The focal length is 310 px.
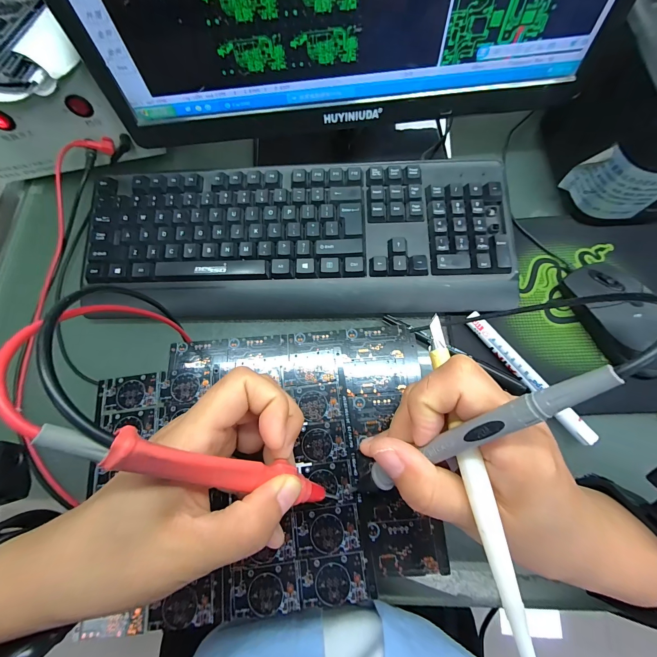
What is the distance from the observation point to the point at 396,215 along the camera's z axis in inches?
12.27

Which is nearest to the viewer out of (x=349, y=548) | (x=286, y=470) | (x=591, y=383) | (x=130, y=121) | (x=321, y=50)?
(x=591, y=383)

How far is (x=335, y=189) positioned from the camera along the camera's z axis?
0.318m

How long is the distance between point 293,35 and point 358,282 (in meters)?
0.207

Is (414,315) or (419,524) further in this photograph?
(414,315)

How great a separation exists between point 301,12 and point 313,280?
0.678ft

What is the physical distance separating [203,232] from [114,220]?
97 mm

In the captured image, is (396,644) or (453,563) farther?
(453,563)

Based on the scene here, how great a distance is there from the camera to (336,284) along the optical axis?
30.6 centimetres

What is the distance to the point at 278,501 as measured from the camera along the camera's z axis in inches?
5.39

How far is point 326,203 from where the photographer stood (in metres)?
0.315

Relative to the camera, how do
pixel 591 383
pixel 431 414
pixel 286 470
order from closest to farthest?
1. pixel 591 383
2. pixel 431 414
3. pixel 286 470

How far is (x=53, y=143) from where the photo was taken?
34.2 cm

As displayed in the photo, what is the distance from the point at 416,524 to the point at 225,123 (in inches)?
16.64

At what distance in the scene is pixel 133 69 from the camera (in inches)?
10.32

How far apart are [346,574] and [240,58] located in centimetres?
38.3

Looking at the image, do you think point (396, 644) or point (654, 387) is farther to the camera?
point (654, 387)

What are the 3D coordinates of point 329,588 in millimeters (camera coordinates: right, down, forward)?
(1, 142, 170)

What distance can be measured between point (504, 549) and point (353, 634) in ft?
0.498

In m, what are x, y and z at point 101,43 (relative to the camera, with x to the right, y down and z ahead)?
(-0.181, -0.227, 0.246)

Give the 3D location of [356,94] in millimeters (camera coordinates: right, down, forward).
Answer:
(26, -218, 288)

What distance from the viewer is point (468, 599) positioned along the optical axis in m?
0.244

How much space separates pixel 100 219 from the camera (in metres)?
0.322
